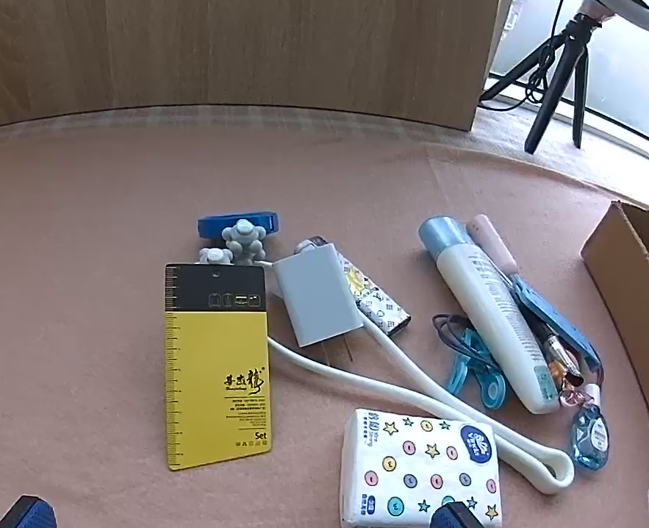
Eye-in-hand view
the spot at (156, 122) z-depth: 396 millimetres
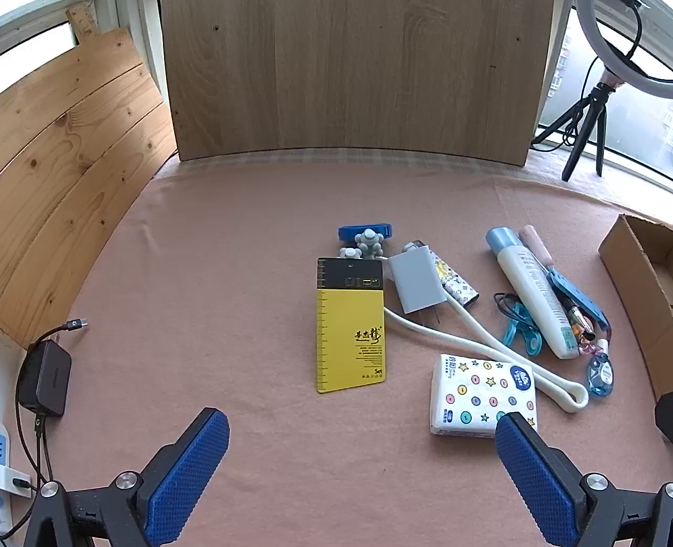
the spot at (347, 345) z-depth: 230 millimetres
